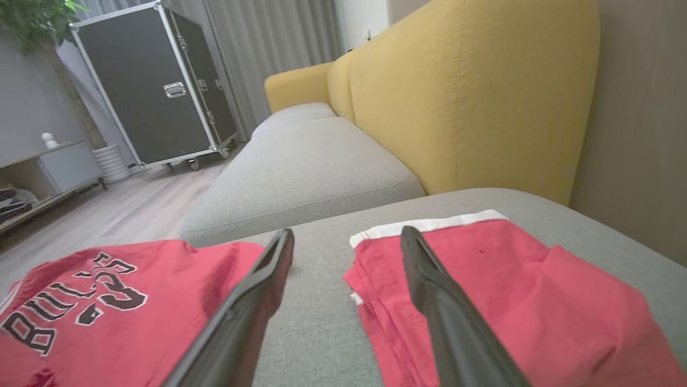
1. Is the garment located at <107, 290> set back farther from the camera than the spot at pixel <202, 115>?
No.
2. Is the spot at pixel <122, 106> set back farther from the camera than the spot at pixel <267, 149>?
Yes.
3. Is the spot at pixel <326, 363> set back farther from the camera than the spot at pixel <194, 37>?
No.
